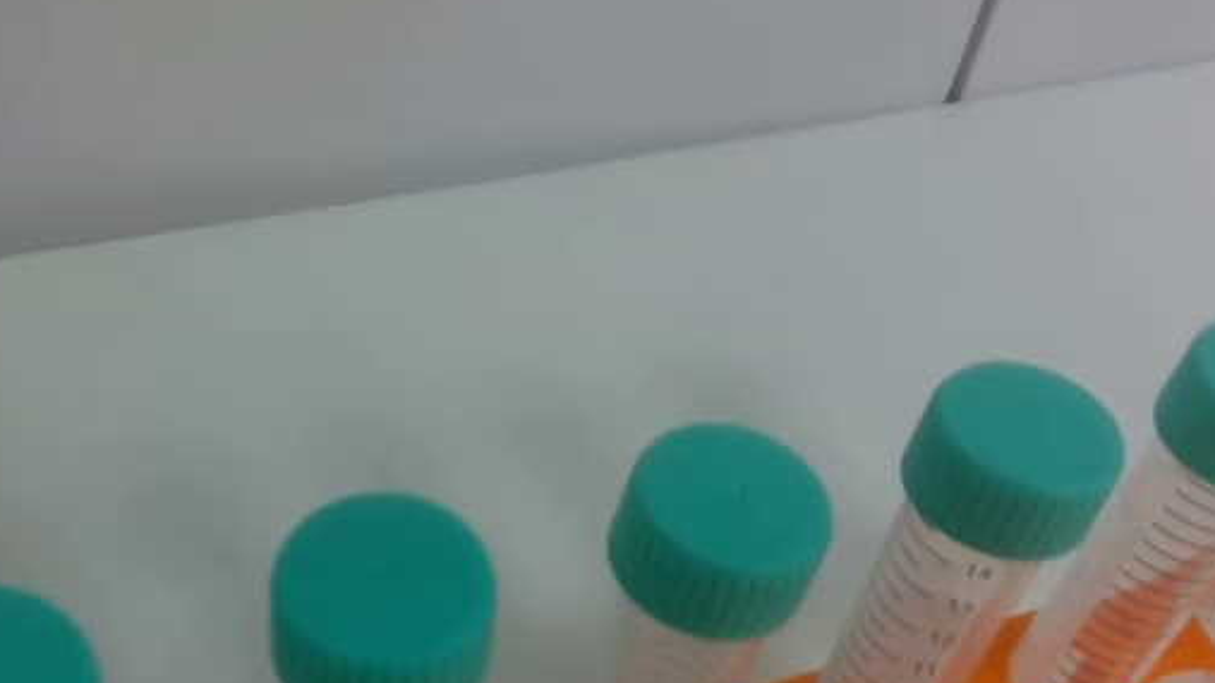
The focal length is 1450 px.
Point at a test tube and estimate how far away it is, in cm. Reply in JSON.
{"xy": [384, 578], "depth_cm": 11.5}
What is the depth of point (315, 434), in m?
0.279
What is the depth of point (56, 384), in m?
0.279
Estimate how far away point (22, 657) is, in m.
0.105
